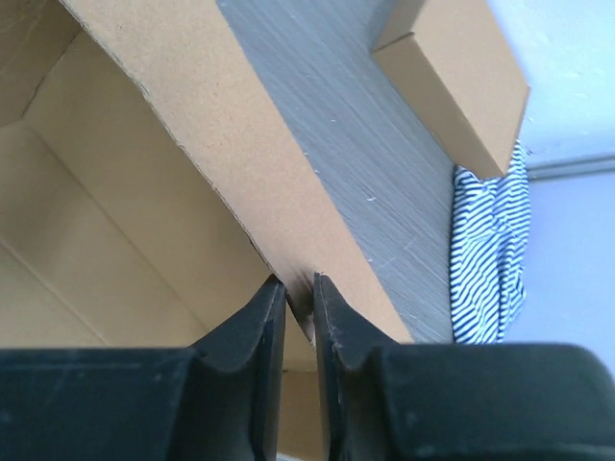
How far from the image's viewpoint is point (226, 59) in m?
0.124

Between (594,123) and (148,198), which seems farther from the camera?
(594,123)

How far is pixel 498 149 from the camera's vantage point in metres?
0.531

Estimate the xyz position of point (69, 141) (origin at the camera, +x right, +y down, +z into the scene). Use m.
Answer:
(-0.147, -0.059, 0.236)

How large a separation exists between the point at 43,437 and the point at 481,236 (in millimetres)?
631

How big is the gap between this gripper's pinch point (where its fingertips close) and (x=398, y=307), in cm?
35.8

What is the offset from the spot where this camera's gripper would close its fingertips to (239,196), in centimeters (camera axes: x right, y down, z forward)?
(-1.9, -3.1, -2.3)

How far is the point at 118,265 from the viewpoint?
27.6 centimetres

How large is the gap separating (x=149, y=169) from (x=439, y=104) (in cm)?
38.5

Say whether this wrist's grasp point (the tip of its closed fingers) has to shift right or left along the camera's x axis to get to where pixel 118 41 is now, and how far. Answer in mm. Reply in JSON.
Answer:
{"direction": "left", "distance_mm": 47}

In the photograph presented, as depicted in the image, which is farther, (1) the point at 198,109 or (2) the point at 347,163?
(2) the point at 347,163

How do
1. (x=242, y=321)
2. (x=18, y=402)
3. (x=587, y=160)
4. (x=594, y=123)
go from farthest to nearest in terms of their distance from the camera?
(x=587, y=160)
(x=594, y=123)
(x=242, y=321)
(x=18, y=402)

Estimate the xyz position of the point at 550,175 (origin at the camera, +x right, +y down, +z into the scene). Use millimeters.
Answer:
(484, -117, 730)

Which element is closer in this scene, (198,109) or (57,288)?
(198,109)

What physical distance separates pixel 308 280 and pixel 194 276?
16.0cm

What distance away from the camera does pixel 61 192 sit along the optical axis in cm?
25.2

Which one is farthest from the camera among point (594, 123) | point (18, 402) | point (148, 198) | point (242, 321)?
point (594, 123)

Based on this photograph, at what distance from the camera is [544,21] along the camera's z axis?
1.715 feet

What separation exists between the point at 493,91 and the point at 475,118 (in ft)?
0.234

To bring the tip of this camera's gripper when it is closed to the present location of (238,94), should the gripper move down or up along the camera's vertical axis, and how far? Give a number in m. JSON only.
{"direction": "up", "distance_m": 0.065}

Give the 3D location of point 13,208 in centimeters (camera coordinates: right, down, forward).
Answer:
(-18.1, -1.6, 23.5)

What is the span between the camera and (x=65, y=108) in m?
0.218

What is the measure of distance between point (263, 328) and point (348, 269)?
8.0cm

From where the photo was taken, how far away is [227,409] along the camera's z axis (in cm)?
5.2

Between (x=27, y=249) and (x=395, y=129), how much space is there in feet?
1.340

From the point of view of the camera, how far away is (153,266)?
29.3cm

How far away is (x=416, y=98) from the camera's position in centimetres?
48.3
